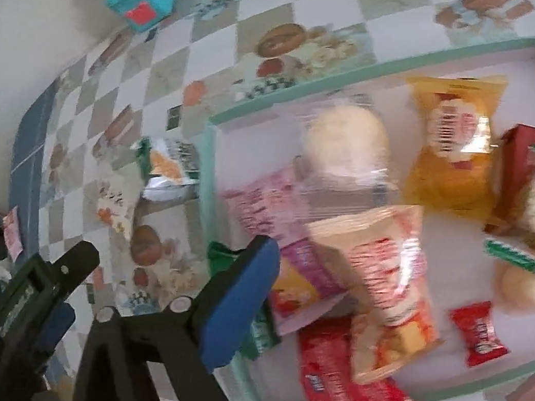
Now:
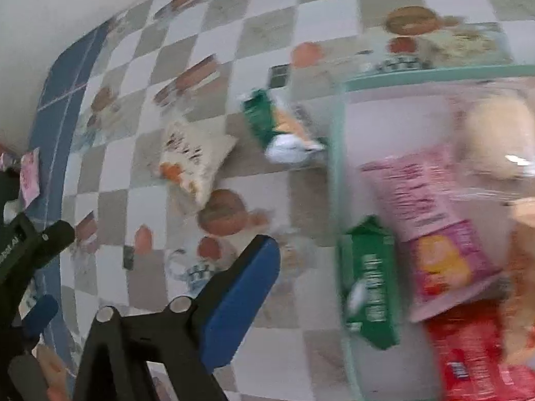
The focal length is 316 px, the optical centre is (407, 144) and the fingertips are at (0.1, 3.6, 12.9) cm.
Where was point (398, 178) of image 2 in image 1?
[244, 204]
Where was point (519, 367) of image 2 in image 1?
[378, 385]
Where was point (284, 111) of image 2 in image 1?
[162, 154]
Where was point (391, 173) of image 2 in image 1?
[242, 199]
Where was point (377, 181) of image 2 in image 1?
[233, 207]
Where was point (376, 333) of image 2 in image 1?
[245, 345]
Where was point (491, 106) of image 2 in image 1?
[318, 121]
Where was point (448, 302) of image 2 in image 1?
[307, 318]
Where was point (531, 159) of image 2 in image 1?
[365, 170]
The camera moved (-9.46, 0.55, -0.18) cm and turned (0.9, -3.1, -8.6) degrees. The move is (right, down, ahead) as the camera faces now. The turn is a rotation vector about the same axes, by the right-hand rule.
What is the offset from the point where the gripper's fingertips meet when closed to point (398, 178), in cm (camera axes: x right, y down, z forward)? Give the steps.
Same point in image 1: (244, 204)
Lens distortion: too large to triangulate
Depth by eye ≈ 19.2 cm
Right of the camera = (x − centre x) × depth ÷ focal length = (398 − 407) × 19.2 ÷ 316 = -0.5 cm
Down from the camera = (y − centre y) × depth ÷ focal length = (178 − 144) × 19.2 ÷ 316 = 2.1 cm
Offset = (right, down, depth) − fingertips = (-0.5, 2.1, 19.2) − (0.1, 3.6, 12.9) = (-0.6, -1.5, 6.3) cm
Would closing now pinch that exact spot? no
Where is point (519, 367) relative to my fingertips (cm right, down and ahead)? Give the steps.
Same point in image 1: (378, 385)
Lens distortion: too large to triangulate
Depth by eye ≈ 14.0 cm
Right of the camera ≈ 6.4 cm
Down from the camera ≈ 12.9 cm
Offset = (right, down, depth) − fingertips = (6.4, 12.9, 14.0) − (0.1, 3.6, 12.9) = (6.3, 9.3, 1.1) cm
Would closing now pinch that exact spot? no
